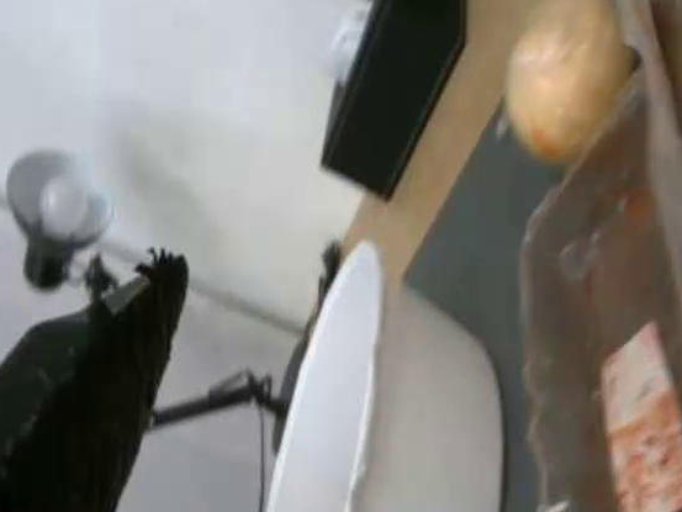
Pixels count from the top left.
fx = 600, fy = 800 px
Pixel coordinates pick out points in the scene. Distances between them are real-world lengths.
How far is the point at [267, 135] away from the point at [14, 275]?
About 54.0 cm.

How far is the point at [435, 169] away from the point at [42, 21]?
About 56.4 cm.

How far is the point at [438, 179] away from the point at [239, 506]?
About 91.6 cm.

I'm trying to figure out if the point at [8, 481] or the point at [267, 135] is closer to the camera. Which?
The point at [8, 481].

